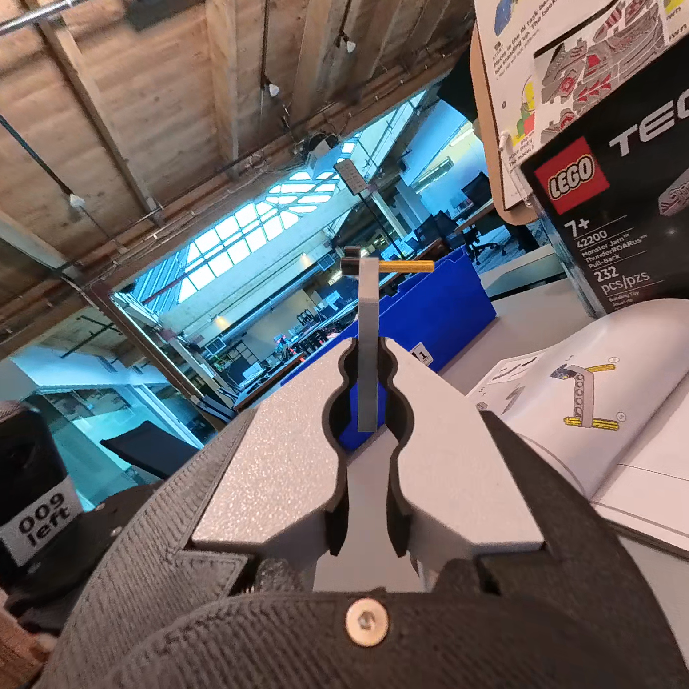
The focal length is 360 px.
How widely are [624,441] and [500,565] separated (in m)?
0.14

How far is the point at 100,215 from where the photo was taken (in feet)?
14.78

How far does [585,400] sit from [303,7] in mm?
5236

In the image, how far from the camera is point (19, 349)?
179.30 inches

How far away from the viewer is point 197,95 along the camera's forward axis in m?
4.06

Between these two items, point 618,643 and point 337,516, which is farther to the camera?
point 337,516

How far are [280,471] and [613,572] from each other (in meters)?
0.06

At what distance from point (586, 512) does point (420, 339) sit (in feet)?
1.24

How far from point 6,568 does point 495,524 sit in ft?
0.83

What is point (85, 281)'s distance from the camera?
4.63m

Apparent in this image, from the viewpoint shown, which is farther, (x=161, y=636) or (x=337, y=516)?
(x=337, y=516)

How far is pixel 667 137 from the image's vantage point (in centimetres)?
15.9

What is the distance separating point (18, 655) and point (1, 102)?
3704mm

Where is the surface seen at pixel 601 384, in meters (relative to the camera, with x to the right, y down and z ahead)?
(0.125, 0.020, 0.164)

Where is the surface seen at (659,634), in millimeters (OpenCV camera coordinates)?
(46, 42, 46)

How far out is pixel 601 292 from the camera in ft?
0.72

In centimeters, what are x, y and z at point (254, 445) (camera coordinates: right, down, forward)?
(-2.0, 2.4, 8.3)

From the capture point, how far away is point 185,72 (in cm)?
373.2

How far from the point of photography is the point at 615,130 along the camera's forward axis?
17.2 centimetres

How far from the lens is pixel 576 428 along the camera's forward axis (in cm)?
15.4
